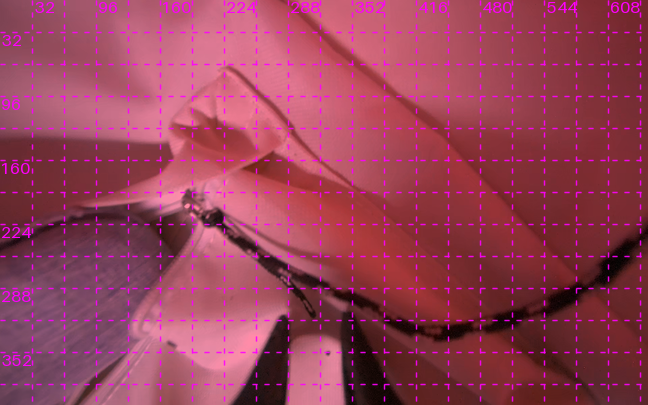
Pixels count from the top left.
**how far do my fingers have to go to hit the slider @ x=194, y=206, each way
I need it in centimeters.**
Left: 4.5 centimetres, then up: 4.5 centimetres, then forward: 1.4 centimetres.

